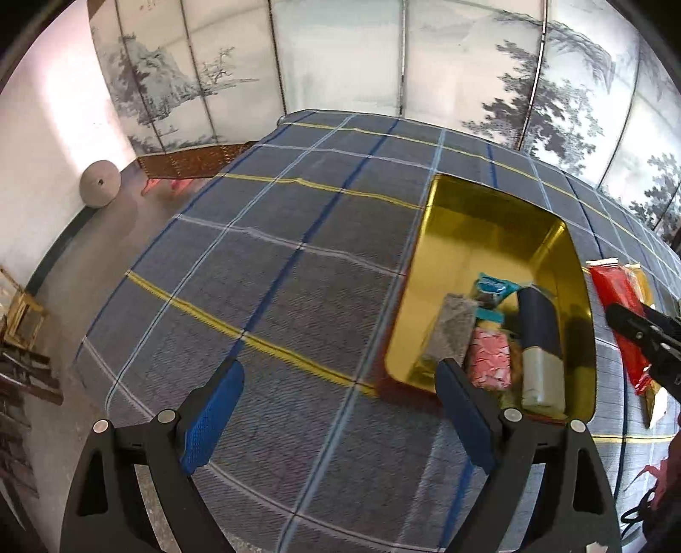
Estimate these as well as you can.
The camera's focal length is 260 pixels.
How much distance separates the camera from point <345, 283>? 23.4 cm
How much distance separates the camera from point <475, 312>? 17.1 cm
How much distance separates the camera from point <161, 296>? 23.6 cm
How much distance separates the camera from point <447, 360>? 9.8 cm
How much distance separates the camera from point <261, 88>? 85.9 cm
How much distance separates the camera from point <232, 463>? 14.5 cm
